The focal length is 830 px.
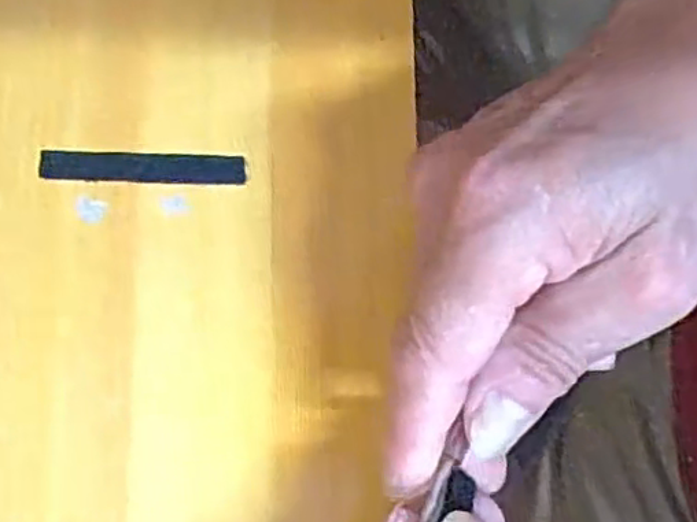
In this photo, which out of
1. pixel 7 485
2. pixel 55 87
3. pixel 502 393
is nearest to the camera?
pixel 502 393

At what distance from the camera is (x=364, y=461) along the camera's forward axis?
27.2 cm

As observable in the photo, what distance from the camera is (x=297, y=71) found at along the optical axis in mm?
299

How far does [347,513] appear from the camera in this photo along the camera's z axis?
0.268 m

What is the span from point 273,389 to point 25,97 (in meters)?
0.136

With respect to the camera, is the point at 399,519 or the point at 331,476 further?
the point at 331,476

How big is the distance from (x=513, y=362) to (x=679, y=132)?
0.220 feet

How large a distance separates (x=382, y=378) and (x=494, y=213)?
0.342 ft

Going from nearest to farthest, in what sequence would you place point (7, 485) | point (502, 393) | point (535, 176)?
point (535, 176) < point (502, 393) < point (7, 485)

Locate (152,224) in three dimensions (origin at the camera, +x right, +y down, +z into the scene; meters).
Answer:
(-0.068, -0.013, 0.284)

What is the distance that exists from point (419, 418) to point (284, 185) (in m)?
0.111

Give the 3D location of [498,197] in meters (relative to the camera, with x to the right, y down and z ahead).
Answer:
(0.033, -0.014, 0.188)

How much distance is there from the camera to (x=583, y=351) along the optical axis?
0.211 m

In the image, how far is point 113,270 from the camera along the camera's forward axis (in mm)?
280

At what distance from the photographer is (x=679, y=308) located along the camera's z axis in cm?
20.6

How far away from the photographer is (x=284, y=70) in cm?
29.9

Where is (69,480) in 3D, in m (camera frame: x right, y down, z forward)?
(-0.092, 0.072, 0.264)

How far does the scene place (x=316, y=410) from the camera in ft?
0.903

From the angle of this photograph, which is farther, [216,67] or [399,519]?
[216,67]

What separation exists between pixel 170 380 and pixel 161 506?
0.041m

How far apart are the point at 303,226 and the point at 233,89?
0.190 feet

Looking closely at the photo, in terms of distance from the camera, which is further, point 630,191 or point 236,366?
point 236,366

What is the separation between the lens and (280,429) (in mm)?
274
